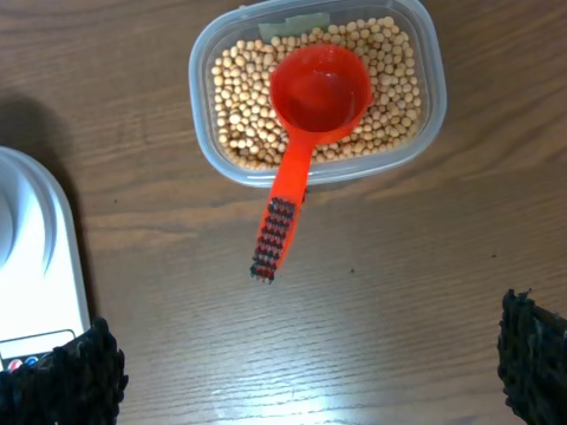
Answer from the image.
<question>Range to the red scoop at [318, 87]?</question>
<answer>approximately 0.256 m</answer>
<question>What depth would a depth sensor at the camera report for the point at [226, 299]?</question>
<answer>approximately 0.317 m</answer>
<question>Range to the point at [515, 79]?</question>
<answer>approximately 0.297 m</answer>
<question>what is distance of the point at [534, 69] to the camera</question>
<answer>approximately 0.296 m</answer>
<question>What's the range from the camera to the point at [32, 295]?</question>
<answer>approximately 0.309 m</answer>
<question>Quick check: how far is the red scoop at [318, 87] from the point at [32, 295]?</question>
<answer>approximately 0.273 m</answer>
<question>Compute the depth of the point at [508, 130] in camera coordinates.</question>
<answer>approximately 0.296 m</answer>
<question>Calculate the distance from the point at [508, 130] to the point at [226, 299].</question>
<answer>approximately 0.264 m</answer>
